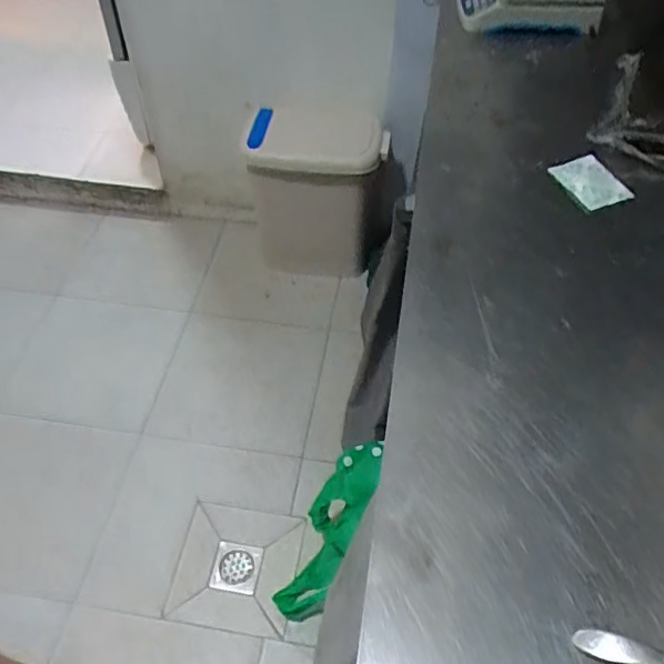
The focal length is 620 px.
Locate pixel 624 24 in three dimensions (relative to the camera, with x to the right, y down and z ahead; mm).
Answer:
(474, -498, 1010)

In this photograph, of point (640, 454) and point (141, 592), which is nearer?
point (640, 454)

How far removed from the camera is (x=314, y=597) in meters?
1.245

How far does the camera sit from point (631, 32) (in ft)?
3.370

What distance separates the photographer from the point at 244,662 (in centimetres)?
119.0

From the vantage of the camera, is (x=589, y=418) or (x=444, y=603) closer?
(x=444, y=603)

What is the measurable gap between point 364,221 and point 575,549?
114.4cm

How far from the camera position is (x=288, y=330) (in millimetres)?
1667

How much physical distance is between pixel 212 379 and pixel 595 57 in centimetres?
123.9

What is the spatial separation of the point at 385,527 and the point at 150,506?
1.023 meters

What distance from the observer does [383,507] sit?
519 millimetres

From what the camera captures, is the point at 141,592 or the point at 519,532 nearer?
the point at 519,532

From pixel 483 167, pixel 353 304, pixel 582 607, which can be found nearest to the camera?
pixel 582 607

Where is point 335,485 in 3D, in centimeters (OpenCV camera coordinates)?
(0.8, 30.5, 123.4)

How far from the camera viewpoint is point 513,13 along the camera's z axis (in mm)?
1013

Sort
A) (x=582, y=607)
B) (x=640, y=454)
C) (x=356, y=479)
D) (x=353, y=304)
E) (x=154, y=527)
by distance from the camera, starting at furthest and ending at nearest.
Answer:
(x=353, y=304) > (x=154, y=527) > (x=356, y=479) > (x=640, y=454) > (x=582, y=607)

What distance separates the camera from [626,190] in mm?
777

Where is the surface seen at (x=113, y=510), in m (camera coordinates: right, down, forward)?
(-0.493, 0.403, 1.408)

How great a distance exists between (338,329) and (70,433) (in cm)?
70.5

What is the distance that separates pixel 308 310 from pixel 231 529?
61.9 cm

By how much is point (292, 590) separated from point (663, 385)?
2.932 ft

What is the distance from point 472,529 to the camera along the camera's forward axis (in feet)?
1.702

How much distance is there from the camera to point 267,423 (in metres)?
1.693
